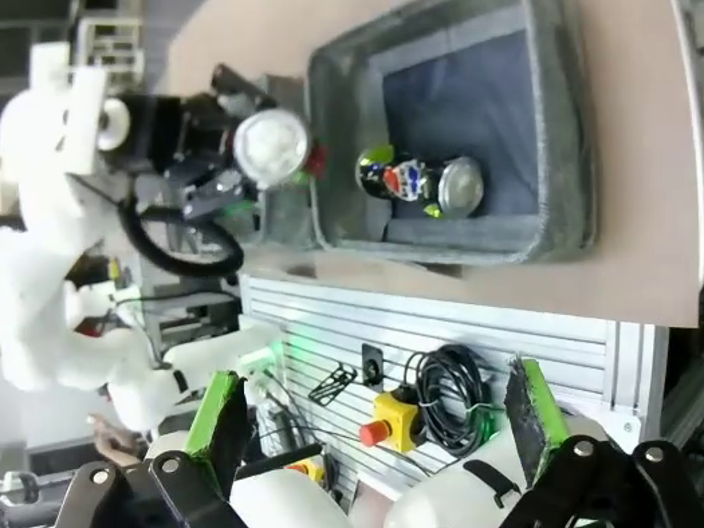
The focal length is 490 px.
In camera coordinates, the black can at pixel [411, 182] has a depth of 449 mm.
Between the basket at pixel [566, 107] and point [353, 4], the one that lies farther from the camera is point [353, 4].
For point [266, 354] versus point [365, 373], closer to the camera is point [365, 373].
Of the pair point [219, 134] and point [102, 48], the one farther out is point [102, 48].
Along the camera's viewing axis, point [432, 303] is 714 mm out.
The estimated depth of point [313, 473] from the camera is 993 mm.
The real-world distance between the black can at pixel [411, 182] and the basket at pixel [566, 107] is approximately 168 mm.
